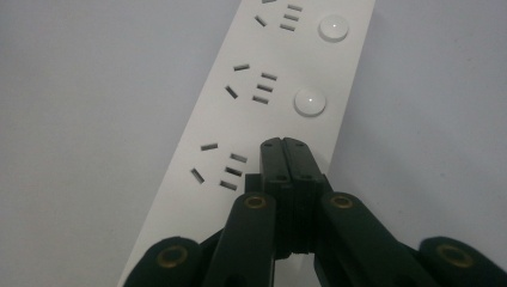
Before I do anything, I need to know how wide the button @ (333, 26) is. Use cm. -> It's about 1.4 cm across.
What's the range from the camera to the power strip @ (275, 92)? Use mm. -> 122 mm or so.
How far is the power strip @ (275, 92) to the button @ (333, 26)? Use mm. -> About 46 mm, straight-line.
